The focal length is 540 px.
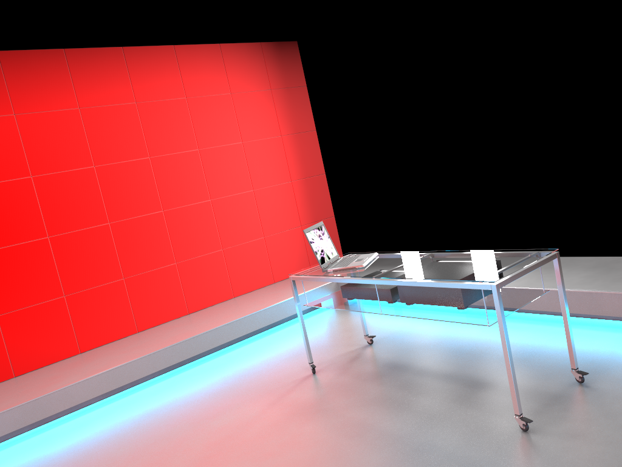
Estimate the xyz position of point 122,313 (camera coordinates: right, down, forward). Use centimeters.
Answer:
(-165, 70, 471)

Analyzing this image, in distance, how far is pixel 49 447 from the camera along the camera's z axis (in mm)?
3344

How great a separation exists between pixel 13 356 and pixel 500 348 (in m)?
3.60

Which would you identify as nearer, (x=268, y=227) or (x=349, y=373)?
(x=349, y=373)

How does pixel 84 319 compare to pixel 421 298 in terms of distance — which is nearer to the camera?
pixel 421 298

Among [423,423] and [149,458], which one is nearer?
[423,423]

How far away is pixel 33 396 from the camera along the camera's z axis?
3600 millimetres

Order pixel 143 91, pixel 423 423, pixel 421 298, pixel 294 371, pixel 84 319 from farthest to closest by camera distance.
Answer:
pixel 143 91, pixel 84 319, pixel 294 371, pixel 421 298, pixel 423 423

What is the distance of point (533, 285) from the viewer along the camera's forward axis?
11.9ft

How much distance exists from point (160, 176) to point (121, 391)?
6.37 feet

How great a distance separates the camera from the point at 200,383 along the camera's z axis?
3878mm

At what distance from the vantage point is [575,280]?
3543mm

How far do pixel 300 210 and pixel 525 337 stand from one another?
9.97 feet

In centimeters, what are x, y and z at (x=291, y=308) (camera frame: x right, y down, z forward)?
(-18, 67, 482)

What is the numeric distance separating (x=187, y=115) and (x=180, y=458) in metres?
3.31

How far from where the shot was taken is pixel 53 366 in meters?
4.25

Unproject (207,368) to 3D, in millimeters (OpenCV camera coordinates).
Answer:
(-803, 1049, 4179)

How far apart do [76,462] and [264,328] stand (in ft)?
6.86

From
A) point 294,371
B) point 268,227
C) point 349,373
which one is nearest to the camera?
point 349,373

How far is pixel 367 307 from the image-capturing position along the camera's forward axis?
123 inches

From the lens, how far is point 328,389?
329 centimetres

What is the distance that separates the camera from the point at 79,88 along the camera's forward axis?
4.57 metres

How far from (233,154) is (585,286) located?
3.44m
